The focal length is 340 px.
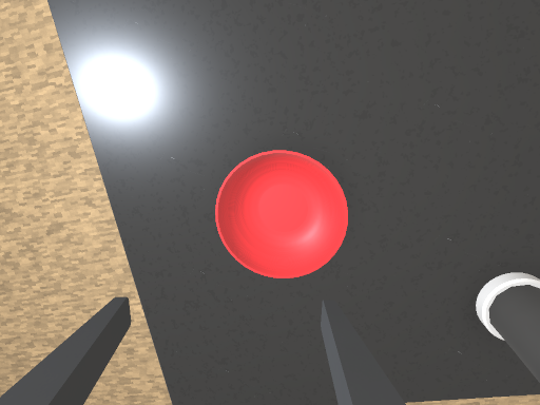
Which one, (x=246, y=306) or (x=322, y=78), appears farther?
(x=246, y=306)

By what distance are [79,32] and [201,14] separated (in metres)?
0.161

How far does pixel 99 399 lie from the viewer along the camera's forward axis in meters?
1.365

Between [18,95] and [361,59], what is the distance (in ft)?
3.822

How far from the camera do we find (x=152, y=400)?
133.3 centimetres

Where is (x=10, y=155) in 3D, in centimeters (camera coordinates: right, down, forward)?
(-87.7, -15.8, 115.5)

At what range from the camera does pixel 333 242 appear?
422mm

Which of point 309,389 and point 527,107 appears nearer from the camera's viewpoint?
point 527,107

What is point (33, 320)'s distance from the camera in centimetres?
131.1

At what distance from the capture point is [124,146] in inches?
18.17

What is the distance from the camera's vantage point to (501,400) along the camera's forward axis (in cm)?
114.6

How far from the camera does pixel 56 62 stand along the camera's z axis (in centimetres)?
105.8

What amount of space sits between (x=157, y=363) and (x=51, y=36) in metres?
1.163

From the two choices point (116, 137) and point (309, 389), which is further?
point (309, 389)

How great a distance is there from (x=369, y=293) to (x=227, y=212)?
0.224m

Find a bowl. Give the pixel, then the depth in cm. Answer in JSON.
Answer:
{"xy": [282, 214], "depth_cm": 45.3}

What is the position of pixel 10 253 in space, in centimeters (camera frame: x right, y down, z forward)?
(-95.0, 18.7, 125.1)

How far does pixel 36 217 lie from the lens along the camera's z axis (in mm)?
1200
